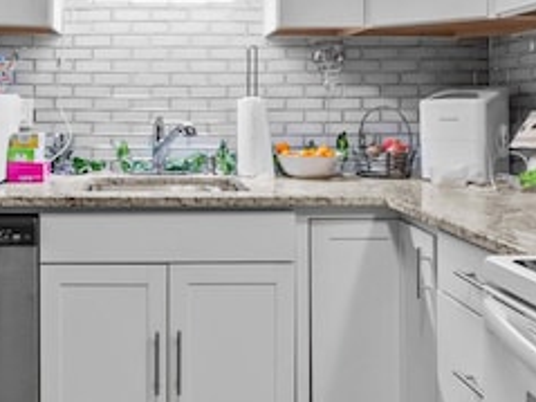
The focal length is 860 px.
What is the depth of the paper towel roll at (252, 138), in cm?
315.0
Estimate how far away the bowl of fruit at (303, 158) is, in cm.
309.4
